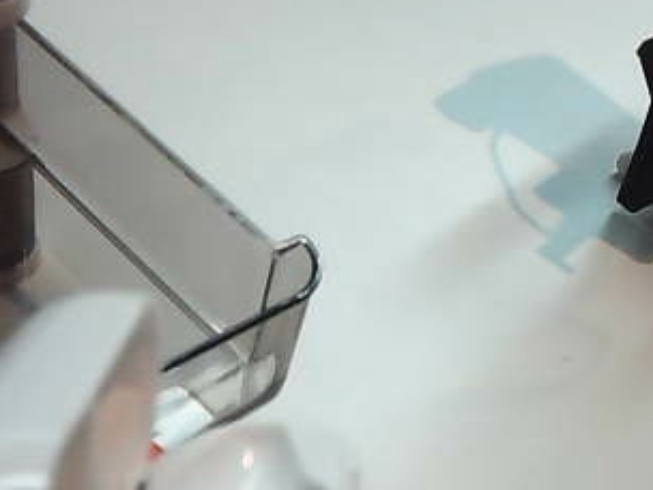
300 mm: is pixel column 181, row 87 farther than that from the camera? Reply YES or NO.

YES

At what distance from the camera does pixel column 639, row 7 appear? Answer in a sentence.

Pixel column 639, row 7 appears at a camera distance of 62.6 cm.

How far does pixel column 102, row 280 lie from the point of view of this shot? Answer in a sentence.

From where the picture was taken, pixel column 102, row 280 is about 35.2 cm away.

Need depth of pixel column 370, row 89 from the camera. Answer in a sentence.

The z-distance from the camera to pixel column 370, row 89 is 49.1 cm.

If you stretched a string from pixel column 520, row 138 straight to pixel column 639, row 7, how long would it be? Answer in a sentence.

A string stretched from pixel column 520, row 138 to pixel column 639, row 7 would measure 20.1 cm.

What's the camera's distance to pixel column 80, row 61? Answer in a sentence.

The range from the camera to pixel column 80, row 61 is 45.9 cm.

